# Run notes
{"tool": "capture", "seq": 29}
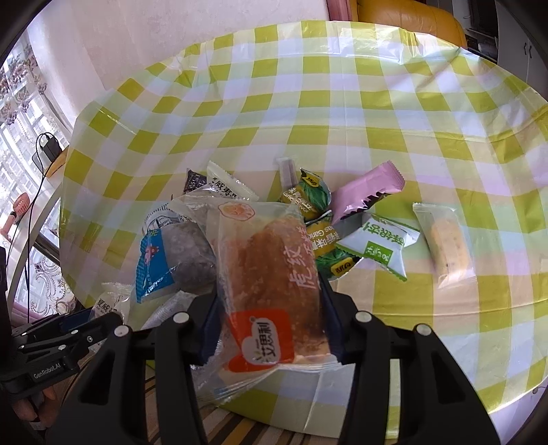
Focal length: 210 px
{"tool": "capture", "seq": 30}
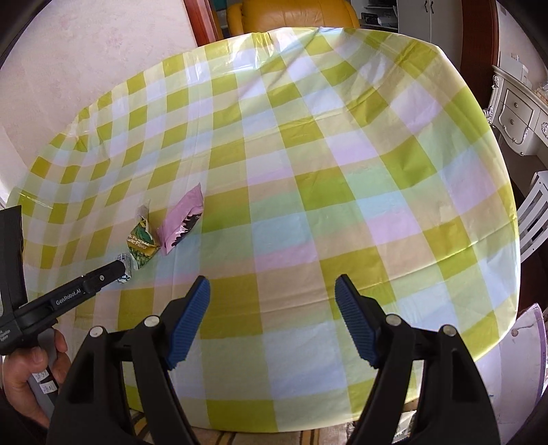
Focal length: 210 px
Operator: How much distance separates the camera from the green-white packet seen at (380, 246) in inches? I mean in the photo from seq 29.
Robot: roughly 5.4 inches
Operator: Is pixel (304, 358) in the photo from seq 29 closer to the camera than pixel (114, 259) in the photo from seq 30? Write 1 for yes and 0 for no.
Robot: 1
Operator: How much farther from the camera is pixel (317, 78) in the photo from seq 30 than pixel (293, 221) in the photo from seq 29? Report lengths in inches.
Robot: 7.8 inches
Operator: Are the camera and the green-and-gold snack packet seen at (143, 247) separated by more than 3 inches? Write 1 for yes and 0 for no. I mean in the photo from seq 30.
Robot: 1
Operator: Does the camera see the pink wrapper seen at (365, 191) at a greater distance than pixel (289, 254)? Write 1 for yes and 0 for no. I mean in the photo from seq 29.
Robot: 1
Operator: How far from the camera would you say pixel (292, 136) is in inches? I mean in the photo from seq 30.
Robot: roughly 11.3 inches
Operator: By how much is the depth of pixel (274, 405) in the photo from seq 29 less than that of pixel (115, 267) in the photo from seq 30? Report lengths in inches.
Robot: 2.3 inches
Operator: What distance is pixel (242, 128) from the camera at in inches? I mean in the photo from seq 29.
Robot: roughly 13.1 inches
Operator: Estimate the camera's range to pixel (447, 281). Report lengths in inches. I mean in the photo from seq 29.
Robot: roughly 4.9 inches
